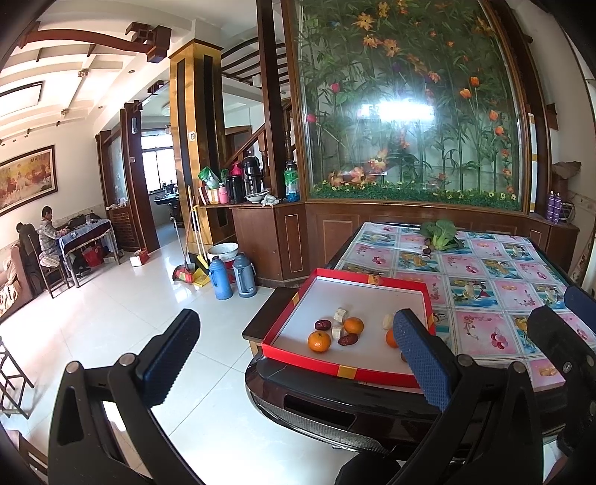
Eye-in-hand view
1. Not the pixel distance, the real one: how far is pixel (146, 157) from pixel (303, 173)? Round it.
4.1 m.
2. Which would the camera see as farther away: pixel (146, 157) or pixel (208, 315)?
Pixel (146, 157).
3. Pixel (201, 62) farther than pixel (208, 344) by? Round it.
0.3 m.
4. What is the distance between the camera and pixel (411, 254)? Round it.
0.6 m.
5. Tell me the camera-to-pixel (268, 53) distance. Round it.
1.4 m.
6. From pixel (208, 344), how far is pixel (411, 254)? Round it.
1.3 m.
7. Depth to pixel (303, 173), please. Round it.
1.6 m.
